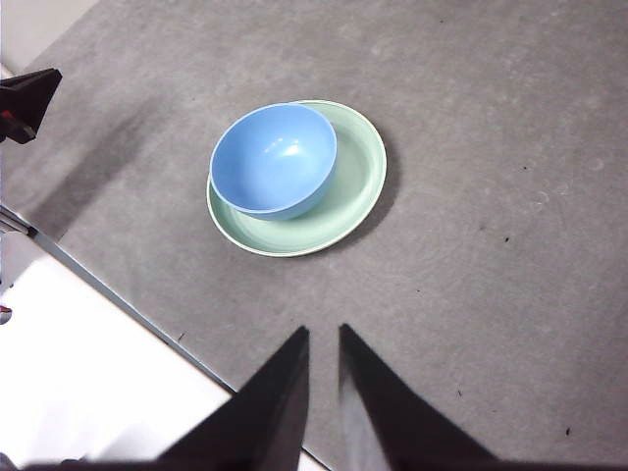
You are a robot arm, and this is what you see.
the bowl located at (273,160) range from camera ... 50 centimeters
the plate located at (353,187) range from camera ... 46 centimeters
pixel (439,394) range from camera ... 37 centimeters
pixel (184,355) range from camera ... 43 centimeters
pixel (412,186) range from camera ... 46 centimeters
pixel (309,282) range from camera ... 44 centimeters
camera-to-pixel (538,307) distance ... 38 centimeters
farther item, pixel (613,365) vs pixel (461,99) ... pixel (461,99)
